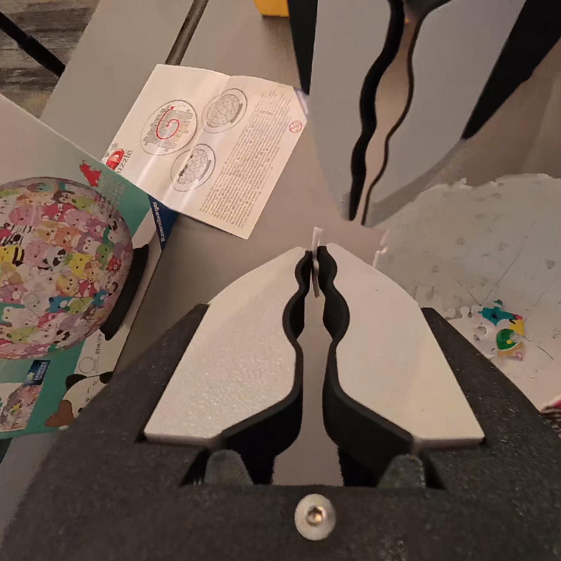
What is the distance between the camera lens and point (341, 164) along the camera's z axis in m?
0.140

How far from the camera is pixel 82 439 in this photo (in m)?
0.068

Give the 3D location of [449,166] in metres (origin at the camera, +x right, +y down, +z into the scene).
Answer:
(0.128, -0.087, 0.246)

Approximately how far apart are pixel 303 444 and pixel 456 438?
19.5 centimetres

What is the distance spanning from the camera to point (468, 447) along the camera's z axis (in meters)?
0.060

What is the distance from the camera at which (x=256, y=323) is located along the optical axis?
9.1cm

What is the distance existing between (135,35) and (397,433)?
20.58 inches

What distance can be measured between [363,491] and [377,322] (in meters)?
0.043

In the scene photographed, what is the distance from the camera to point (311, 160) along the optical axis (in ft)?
0.965

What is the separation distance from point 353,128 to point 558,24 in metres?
0.066

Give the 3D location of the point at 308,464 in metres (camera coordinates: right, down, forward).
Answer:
(0.021, 0.121, 0.233)

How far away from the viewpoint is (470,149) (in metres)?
0.243

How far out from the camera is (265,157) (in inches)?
12.26

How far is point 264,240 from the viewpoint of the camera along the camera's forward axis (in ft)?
0.956

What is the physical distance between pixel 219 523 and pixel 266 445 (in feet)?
0.072

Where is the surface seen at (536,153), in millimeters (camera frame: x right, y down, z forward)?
(182, -90, 224)

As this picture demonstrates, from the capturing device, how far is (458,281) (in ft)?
0.661

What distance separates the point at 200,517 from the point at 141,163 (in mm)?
367
